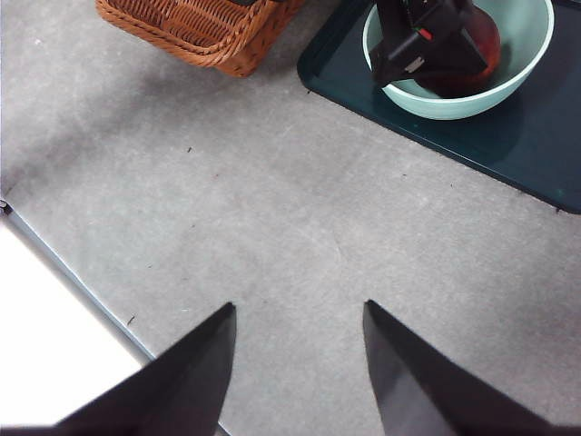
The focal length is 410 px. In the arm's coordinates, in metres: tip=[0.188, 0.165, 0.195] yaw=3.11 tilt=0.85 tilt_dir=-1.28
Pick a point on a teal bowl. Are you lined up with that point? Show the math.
Teal bowl: at (525, 22)
Going straight down, the gripper lands at: (383, 363)
Error right in the picture ≈ 0.119 m
Error up in the picture ≈ 0.213 m
Picture right, in the arm's axes = (cos(yaw), sin(yaw)) = (cos(3.11), sin(3.11)) = (-1.000, 0.032)
Picture up, in the arm's axes = (-sin(yaw), cos(yaw)) = (-0.032, -1.000)
Move = error right × picture right + error up × picture up = 0.119 × (-1.000, 0.032) + 0.213 × (-0.032, -1.000) = (-0.126, -0.209) m
New position = tip + move = (0.188, 0.165) + (-0.126, -0.209) = (0.062, -0.044) m
Length of the move = √((-0.126)² + (-0.209)²) = 0.244 m
Lined up (within 0.02 m)? 0.244 ≥ 0.02, so no
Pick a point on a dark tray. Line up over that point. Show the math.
Dark tray: at (523, 143)
Going straight down, the gripper lands at: (383, 363)
Error right in the picture ≈ 0.110 m
Error up in the picture ≈ 0.146 m
Picture right, in the arm's axes = (cos(yaw), sin(yaw)) = (cos(3.11), sin(3.11)) = (-1.000, 0.032)
Picture up, in the arm's axes = (-sin(yaw), cos(yaw)) = (-0.032, -1.000)
Move = error right × picture right + error up × picture up = 0.110 × (-1.000, 0.032) + 0.146 × (-0.032, -1.000) = (-0.115, -0.142) m
New position = tip + move = (0.188, 0.165) + (-0.115, -0.142) = (0.073, 0.023) m
Length of the move = √((-0.115)² + (-0.142)²) = 0.183 m
Lined up before moving (within 0.02 m)? 0.183 ≥ 0.02, so no
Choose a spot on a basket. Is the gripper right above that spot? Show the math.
Basket: at (166, 22)
Going straight down, the gripper lands at: (383, 363)
Error right in the picture ≈ -0.196 m
Error up in the picture ≈ 0.342 m
Picture right, in the arm's axes = (cos(yaw), sin(yaw)) = (cos(3.11), sin(3.11)) = (-1.000, 0.032)
Picture up, in the arm's axes = (-sin(yaw), cos(yaw)) = (-0.032, -1.000)
Move = error right × picture right + error up × picture up = -0.196 × (-1.000, 0.032) + 0.342 × (-0.032, -1.000) = (0.185, -0.348) m
New position = tip + move = (0.188, 0.165) + (0.185, -0.348) = (0.373, -0.183) m
Length of the move = √(0.185² + (-0.348)²) = 0.394 m
Lined up (within 0.02 m)? 0.394 ≥ 0.02, so no
